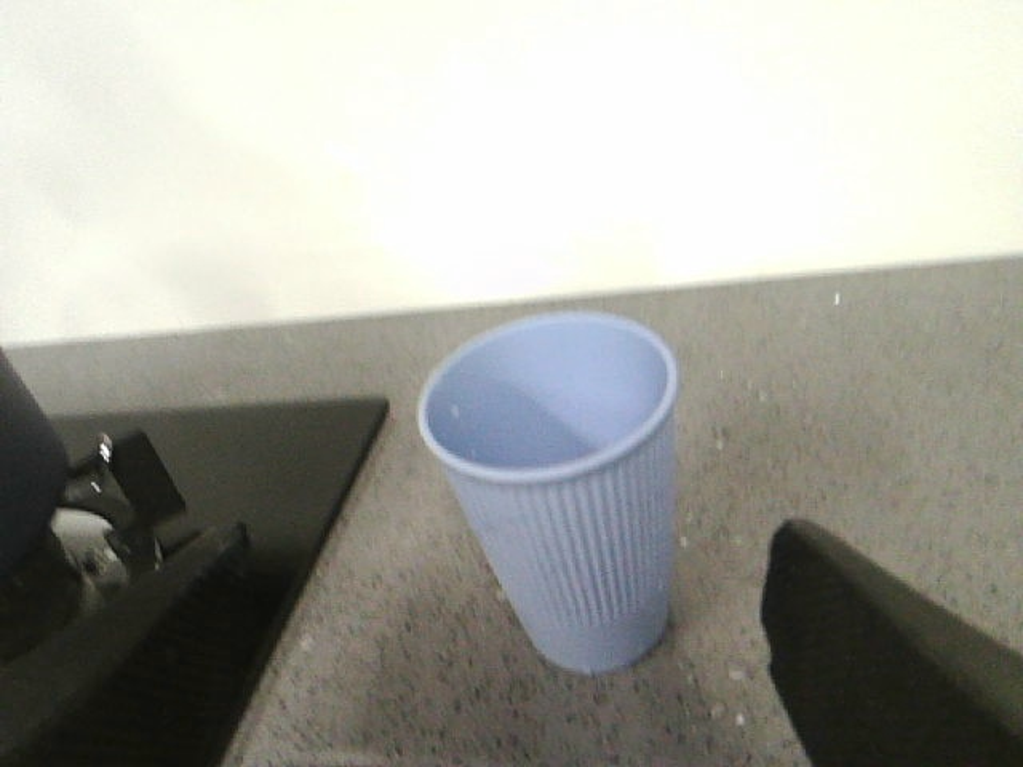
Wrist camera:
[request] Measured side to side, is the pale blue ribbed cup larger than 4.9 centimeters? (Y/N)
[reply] Y
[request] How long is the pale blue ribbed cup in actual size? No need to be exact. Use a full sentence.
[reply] In the real world, the longest dimension of the pale blue ribbed cup is about 12 centimeters.
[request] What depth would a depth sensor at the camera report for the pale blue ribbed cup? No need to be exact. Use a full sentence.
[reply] Seen from the camera, the pale blue ribbed cup lies at a depth of 29 centimeters.
